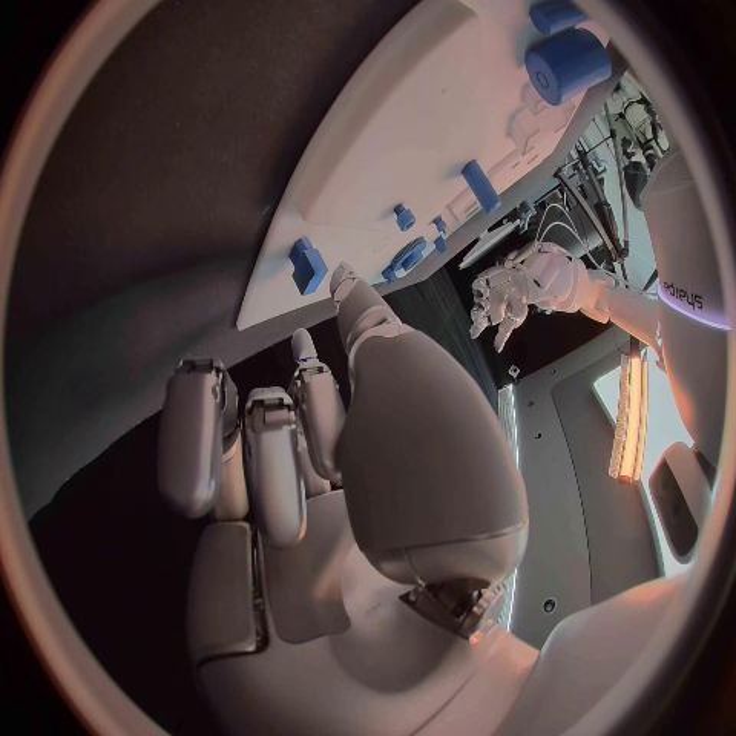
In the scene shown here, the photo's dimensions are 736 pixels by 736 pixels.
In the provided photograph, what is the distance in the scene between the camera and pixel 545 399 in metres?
1.884

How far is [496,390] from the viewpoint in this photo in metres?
2.574

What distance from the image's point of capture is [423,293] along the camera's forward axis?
1.558m

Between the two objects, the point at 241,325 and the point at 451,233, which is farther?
the point at 451,233

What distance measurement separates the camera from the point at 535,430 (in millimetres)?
1697

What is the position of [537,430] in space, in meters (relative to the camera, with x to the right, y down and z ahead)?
(1.840, 0.529, 1.685)

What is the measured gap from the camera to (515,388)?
243.6 centimetres

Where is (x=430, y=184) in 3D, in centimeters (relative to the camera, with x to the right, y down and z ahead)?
(5.9, -12.9, 15.0)

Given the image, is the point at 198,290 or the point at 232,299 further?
the point at 232,299

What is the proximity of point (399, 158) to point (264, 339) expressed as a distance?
237 millimetres

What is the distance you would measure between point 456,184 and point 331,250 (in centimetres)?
14.7

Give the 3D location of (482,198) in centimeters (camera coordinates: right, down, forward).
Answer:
(10.0, -11.4, 13.5)

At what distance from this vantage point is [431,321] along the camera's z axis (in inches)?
59.21

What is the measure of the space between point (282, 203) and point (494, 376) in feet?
10.501

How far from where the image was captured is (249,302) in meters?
0.160

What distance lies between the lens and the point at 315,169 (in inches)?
3.37

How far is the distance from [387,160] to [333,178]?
0.036 m

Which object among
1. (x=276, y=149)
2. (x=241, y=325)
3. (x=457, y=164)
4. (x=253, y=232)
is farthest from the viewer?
(x=241, y=325)

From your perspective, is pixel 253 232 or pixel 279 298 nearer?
pixel 253 232

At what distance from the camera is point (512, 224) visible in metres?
1.174

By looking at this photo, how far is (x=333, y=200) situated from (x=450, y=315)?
2.046 metres

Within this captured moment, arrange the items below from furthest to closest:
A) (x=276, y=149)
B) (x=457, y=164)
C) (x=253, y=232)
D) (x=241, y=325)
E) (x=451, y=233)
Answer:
(x=451, y=233)
(x=241, y=325)
(x=457, y=164)
(x=253, y=232)
(x=276, y=149)

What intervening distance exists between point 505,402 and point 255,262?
3065 millimetres
